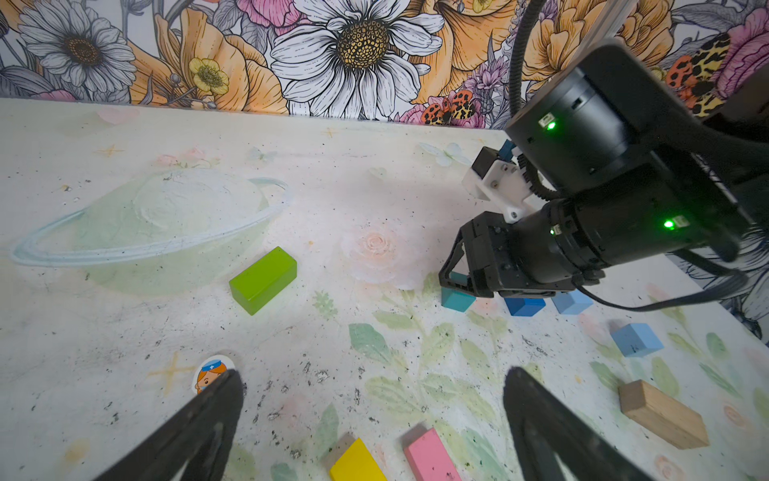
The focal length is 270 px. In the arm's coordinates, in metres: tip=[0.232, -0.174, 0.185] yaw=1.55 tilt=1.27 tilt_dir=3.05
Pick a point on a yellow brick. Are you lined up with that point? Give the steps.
Yellow brick: pixel (357, 462)
Going straight down, the gripper lands at: (323, 465)
Offset right in the picture ≈ 0.025 m
Offset up in the picture ≈ 0.000 m
Picture right, in the arm's axes = (cos(yaw), sin(yaw)) = (cos(1.55), sin(1.55)) = (0.021, 1.000)
Picture up, in the arm's axes = (-sin(yaw), cos(yaw)) = (-1.000, 0.021)
Move = offset right × picture right + offset up × picture up = 0.025 × (0.021, 1.000) + 0.000 × (-1.000, 0.021) = (0.001, 0.025) m
Goal = tip + move = (0.232, -0.174) + (0.001, 0.025) = (0.233, -0.149) m
Length of the move = √(0.001² + 0.025²) = 0.025 m
Lined up (within 0.02 m)? 0.025 ≥ 0.02, so no
